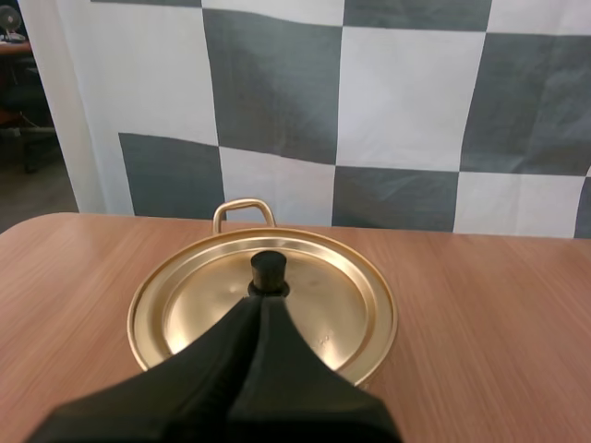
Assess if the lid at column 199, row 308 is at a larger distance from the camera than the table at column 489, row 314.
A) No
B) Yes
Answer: A
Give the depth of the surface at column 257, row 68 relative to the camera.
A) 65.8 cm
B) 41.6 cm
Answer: B
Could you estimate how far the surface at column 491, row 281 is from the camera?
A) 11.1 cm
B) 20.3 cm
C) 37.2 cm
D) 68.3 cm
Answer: C
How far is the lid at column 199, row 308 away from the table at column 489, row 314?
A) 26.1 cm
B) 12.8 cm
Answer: A
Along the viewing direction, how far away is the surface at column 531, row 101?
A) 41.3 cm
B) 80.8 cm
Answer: A
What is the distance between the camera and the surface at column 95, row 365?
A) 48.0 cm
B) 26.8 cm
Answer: B
